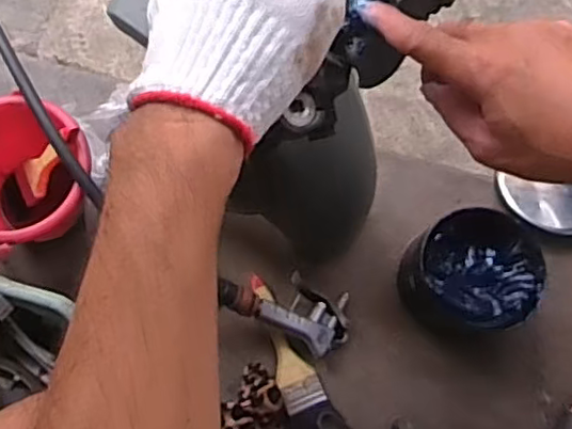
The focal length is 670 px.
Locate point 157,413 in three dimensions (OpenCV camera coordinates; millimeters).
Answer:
(-46, 70, 237)

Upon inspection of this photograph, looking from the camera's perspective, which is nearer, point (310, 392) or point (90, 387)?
point (90, 387)

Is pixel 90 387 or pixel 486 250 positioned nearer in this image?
pixel 90 387

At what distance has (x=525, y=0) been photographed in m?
0.951

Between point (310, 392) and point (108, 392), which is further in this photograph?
point (310, 392)

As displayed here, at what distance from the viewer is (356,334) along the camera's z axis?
30.05 inches

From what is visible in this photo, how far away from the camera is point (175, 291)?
24.0 centimetres

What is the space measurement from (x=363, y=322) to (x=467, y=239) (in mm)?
145

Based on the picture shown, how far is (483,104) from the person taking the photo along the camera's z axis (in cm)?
37.0

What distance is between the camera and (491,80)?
1.179 ft

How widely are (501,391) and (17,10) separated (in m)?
0.733

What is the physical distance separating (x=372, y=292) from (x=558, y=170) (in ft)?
1.384

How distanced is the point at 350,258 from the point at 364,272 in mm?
22

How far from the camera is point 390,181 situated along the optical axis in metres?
0.807

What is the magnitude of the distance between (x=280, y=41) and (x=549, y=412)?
2.108ft

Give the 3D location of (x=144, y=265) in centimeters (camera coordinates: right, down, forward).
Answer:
(-5.1, 1.8, 24.0)

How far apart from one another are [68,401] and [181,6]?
0.156 m

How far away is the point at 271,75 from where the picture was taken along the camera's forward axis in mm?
259

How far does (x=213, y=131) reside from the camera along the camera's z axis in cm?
25.0

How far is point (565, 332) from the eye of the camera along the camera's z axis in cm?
78.7

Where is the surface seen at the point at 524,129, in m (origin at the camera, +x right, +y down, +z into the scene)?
(0.122, -0.045, 0.361)
